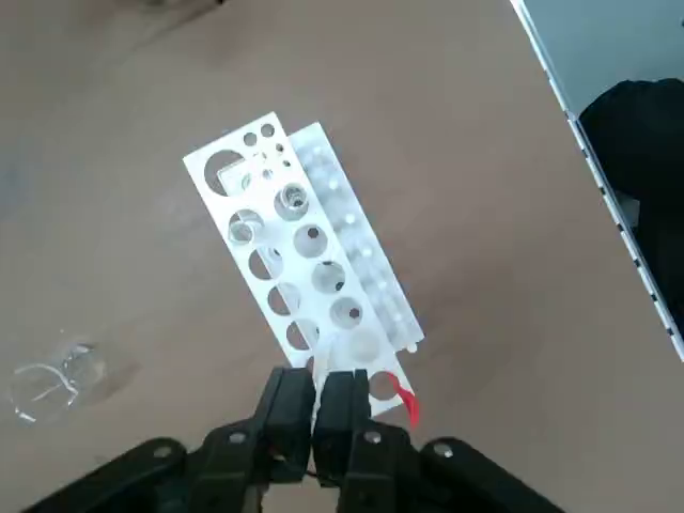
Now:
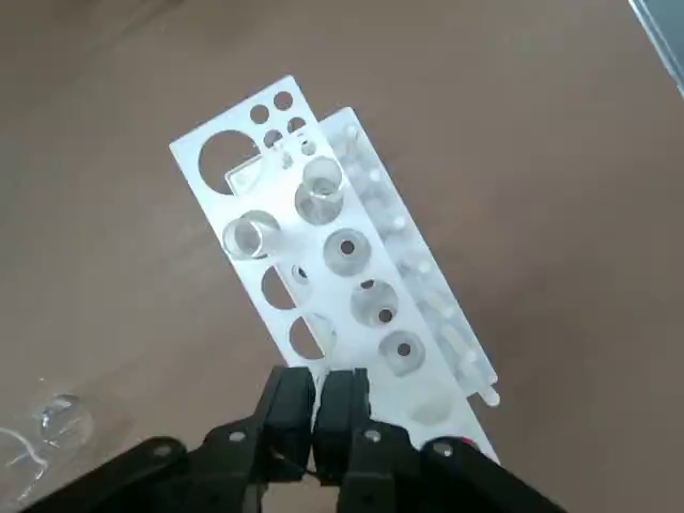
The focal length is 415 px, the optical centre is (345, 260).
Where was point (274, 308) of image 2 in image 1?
[257, 279]
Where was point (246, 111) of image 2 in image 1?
[240, 136]
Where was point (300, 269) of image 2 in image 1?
[275, 250]
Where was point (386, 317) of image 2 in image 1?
[338, 287]
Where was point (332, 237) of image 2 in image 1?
[300, 229]
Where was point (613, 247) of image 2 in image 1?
[515, 239]
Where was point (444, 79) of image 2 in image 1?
[393, 103]
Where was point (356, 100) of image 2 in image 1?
[323, 116]
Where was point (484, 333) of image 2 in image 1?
[416, 302]
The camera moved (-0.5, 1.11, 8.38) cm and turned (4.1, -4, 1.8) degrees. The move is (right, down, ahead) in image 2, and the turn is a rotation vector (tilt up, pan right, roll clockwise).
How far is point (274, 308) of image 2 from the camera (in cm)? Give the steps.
In image 1: (257, 279)
Lens distortion: small
With the camera's turn undone = (257, 279) rotated by (-4.1, 4, -1.8) degrees = (288, 311)
Shift in x = 288 − 274 = 14 px
Pixels from centre = 288 − 345 = -57 px
Depth = (focal length × move right − pixels from centre × move ahead) ÷ shift = (415 × (-0.5) − (-57) × 8.38) ÷ 14 = (-207.5 − (-477.66)) ÷ 14 = 270.16 ÷ 14 = 19.3 cm
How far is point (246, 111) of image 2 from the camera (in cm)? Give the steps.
In image 1: (240, 136)
Lens distortion: small
With the camera's turn undone = (240, 136) rotated by (-4.1, 4, -1.8) degrees = (269, 172)
Shift in y = 172 − 111 = 61 px
Pixels from centre = 172 − 260 = -88 px
Depth = (focal length × move down − pixels from centre × move ahead) ÷ shift = (415 × 1.11 − (-88) × 8.38) ÷ 61 = (460.65 − (-737.44)) ÷ 61 = 1198.09 ÷ 61 = 19.6 cm
